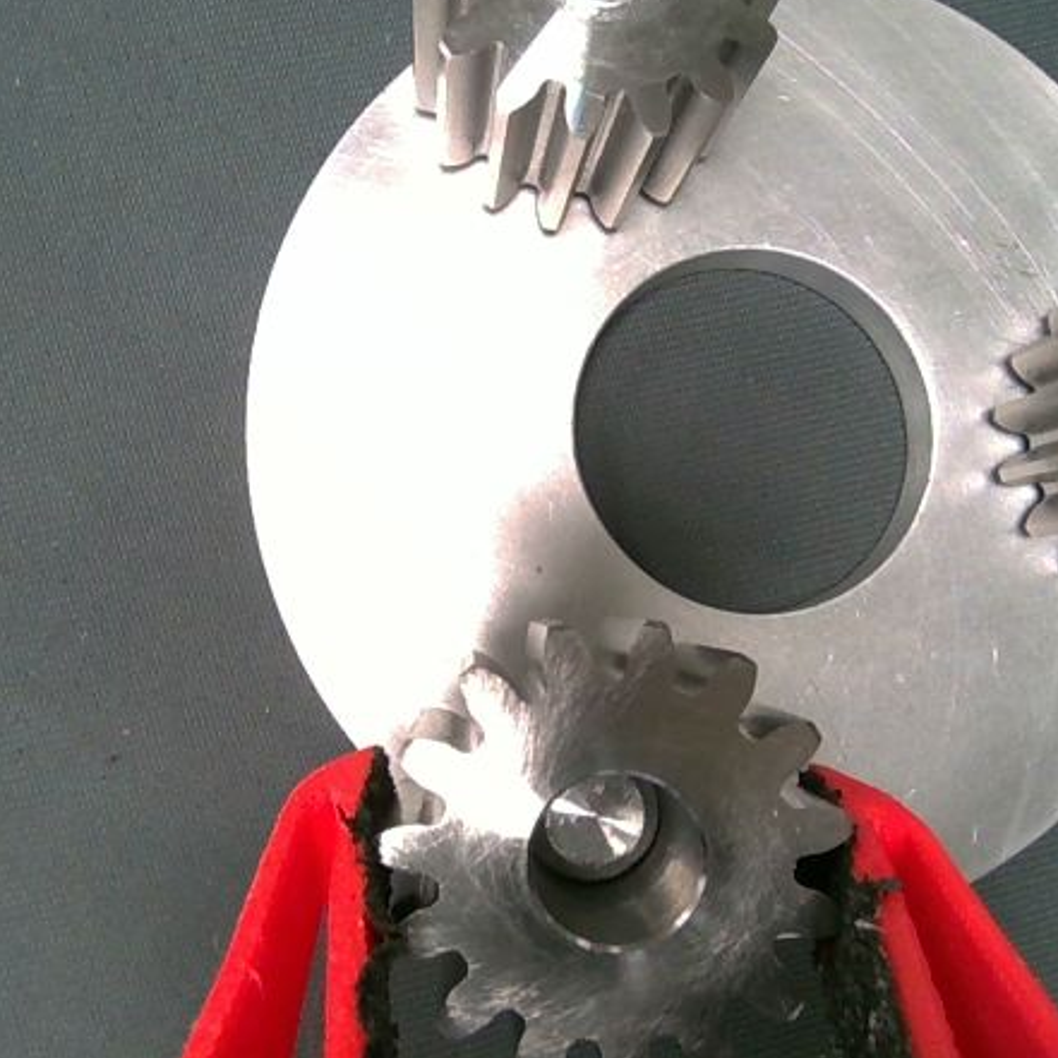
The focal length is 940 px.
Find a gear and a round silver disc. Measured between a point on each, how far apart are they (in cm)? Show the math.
Gear: pixel (620, 836), depth ≈ 8.7 cm
Round silver disc: pixel (903, 169), depth ≈ 12.7 cm
Offset in the image plane ≈ 9.1 cm
Depth offset = 12.7 - 8.7 = 4.0 cm
Distance = sqrt(offset in the image plane^2 + depth offset^2) = sqrt(9.1^2 + 4.0^2) = 9.9 cm
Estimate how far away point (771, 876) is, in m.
0.080
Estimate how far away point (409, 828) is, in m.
0.081
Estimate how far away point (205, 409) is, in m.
0.122
